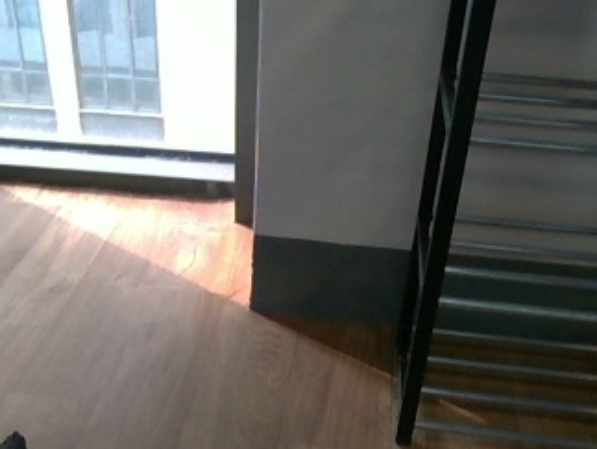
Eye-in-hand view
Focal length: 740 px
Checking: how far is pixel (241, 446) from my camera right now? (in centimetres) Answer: 75.7
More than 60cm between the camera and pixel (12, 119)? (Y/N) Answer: Y.
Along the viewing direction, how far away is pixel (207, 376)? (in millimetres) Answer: 855
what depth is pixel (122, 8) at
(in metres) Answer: 1.360
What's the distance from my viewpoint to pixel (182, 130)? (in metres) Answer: 1.441
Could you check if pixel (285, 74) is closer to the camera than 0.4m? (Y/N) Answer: N.
